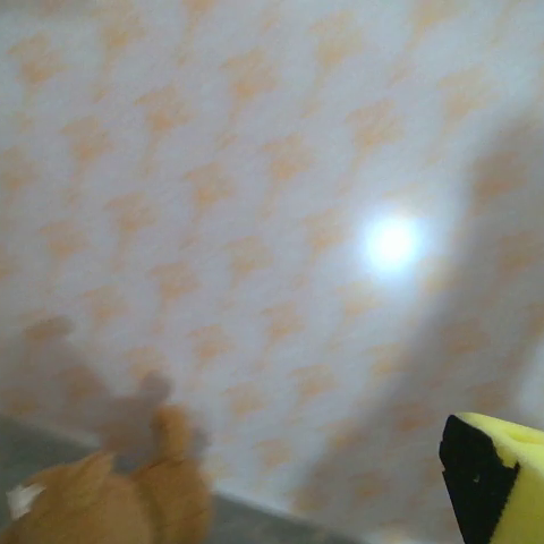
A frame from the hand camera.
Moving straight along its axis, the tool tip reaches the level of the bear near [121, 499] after 21.5 cm.
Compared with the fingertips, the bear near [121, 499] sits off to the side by 9.2 cm left.
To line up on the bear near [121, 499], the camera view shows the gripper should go down.
